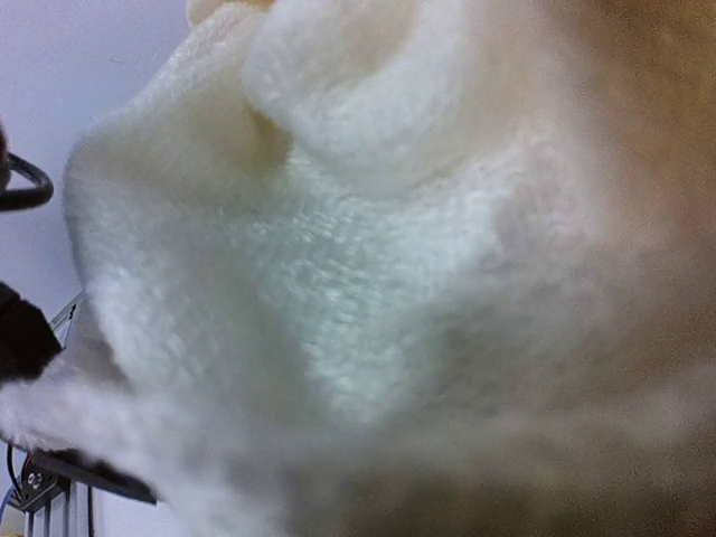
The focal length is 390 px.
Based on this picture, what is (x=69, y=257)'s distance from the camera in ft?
1.29

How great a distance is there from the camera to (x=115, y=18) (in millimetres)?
309

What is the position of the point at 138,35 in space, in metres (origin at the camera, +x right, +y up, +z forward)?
(-0.237, 0.262, 0.330)

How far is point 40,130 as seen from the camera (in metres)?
0.32

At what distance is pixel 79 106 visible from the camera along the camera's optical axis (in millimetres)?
330

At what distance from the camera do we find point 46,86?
0.30 meters

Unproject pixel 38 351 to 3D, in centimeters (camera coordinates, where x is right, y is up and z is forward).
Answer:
(-9.5, -2.5, 8.8)

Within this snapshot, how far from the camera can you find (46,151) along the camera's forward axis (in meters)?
0.33

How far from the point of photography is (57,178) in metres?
0.35

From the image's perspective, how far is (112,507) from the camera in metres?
0.18

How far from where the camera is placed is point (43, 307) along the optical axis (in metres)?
0.39

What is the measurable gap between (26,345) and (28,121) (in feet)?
1.27

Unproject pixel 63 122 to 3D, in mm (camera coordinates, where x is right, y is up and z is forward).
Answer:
(-322, 165, 327)
